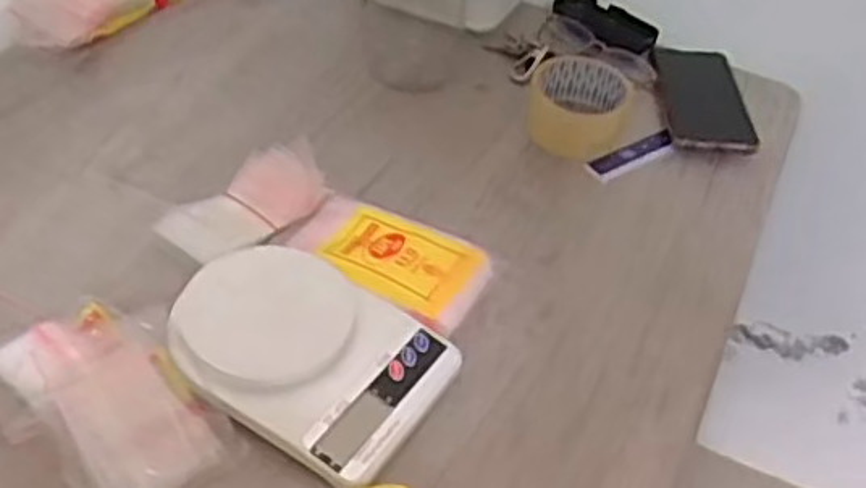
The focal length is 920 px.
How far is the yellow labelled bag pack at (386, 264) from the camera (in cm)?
67.4
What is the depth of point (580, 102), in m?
0.779
